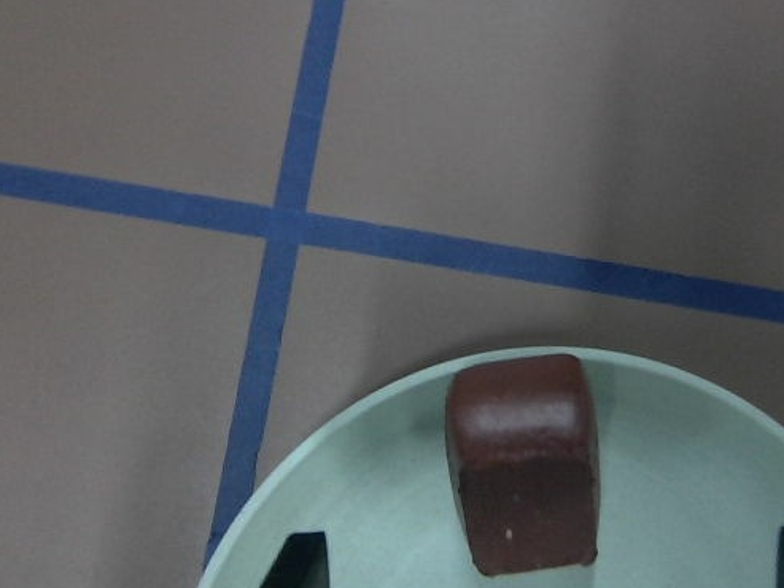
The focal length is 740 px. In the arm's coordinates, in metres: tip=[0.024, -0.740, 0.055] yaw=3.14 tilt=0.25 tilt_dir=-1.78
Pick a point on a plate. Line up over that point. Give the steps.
Plate: at (703, 475)
Going straight down, the gripper lands at: (540, 534)
Offset right in the picture ≈ 0.051 m
Offset up in the picture ≈ 0.008 m
Picture right, in the arm's axes = (cos(yaw), sin(yaw)) = (cos(3.14), sin(3.14)) = (-1.000, 0.002)
Picture up, in the arm's axes = (-sin(yaw), cos(yaw)) = (-0.002, -1.000)
Move = offset right × picture right + offset up × picture up = 0.051 × (-1.000, 0.002) + 0.008 × (-0.002, -1.000) = (-0.051, -0.008) m
Target = tip + move = (0.024, -0.740) + (-0.051, -0.008) = (-0.027, -0.748) m
Distance to move = √((-0.051)² + (-0.008)²) = 0.052 m
Lined up before the move (within 0.02 m)? 0.052 ≥ 0.02, so no
